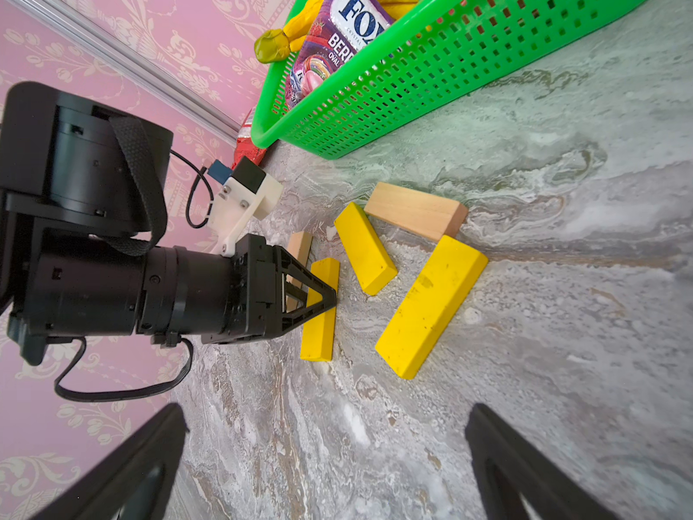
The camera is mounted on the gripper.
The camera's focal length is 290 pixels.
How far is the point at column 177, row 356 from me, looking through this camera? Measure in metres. The camera is 0.587 metres from the point at column 177, row 356.
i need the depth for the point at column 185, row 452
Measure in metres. Approximately 0.401 metres.
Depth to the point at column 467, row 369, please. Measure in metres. Looks like 0.183 metres.
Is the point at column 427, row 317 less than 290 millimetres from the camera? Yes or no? yes
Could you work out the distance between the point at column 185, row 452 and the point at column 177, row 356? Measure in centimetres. approx 23.4 centimetres
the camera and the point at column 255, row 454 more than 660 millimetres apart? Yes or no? no
